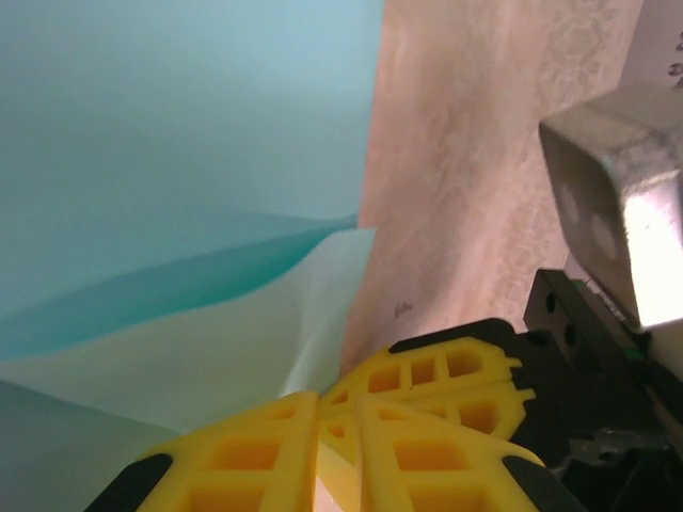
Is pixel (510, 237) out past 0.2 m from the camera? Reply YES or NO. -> YES
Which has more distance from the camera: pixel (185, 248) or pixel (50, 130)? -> pixel (185, 248)
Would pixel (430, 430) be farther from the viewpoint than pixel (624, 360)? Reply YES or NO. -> NO
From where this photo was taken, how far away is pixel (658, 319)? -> 0.087 m
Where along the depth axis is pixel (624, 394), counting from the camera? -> 0.088 m
